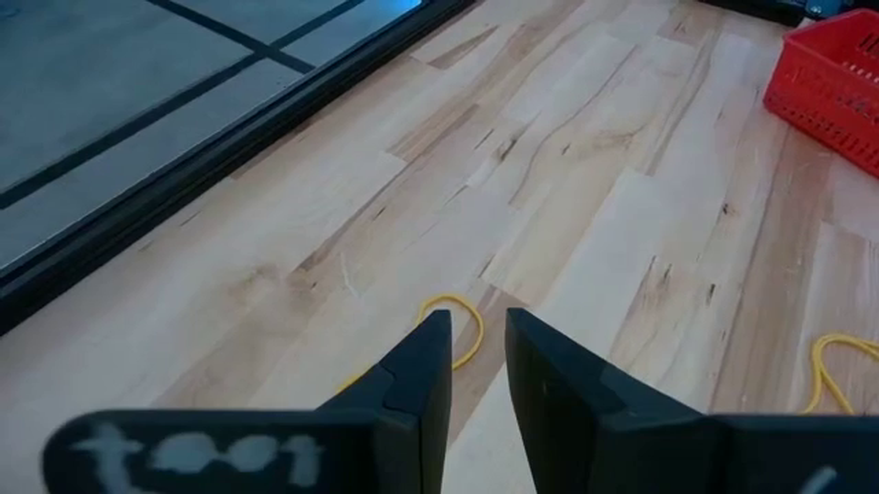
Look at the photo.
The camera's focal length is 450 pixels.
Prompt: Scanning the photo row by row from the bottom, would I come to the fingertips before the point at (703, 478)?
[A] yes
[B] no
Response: B

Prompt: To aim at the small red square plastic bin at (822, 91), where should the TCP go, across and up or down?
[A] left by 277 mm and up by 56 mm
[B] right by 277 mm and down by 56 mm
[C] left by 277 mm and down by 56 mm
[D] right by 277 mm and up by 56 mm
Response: D

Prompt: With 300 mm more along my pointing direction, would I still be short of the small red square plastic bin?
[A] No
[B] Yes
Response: A

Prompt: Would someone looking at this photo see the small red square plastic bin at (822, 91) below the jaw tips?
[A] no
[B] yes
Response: A

